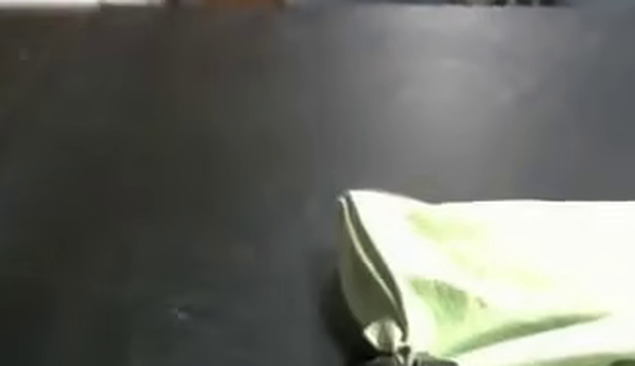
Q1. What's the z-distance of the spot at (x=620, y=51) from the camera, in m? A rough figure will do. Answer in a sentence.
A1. The range from the camera to the spot at (x=620, y=51) is 0.48 m.

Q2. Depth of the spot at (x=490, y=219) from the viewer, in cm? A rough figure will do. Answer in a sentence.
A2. Relative to the camera, the spot at (x=490, y=219) sits at a depth of 28 cm.

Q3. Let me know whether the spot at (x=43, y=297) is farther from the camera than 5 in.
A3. yes

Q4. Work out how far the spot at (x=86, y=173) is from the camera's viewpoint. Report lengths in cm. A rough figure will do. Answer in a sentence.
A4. The z-distance from the camera to the spot at (x=86, y=173) is 34 cm.

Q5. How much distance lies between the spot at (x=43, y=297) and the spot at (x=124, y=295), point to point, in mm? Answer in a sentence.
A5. The spot at (x=124, y=295) lies at a distance from the spot at (x=43, y=297) of about 32 mm.

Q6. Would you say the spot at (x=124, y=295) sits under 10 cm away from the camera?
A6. no

